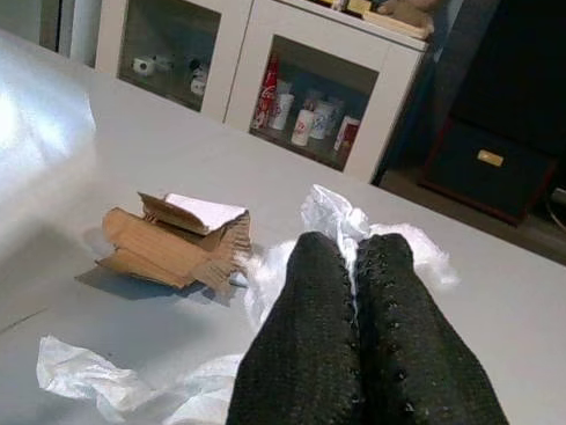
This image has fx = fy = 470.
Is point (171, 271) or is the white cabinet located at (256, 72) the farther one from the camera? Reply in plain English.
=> The white cabinet located at (256, 72) is further away.
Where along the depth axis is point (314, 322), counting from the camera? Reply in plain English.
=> 66 millimeters from the camera.
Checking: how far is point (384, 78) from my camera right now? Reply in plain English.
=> Estimated at 926 millimeters.
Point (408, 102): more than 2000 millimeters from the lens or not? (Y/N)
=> N.
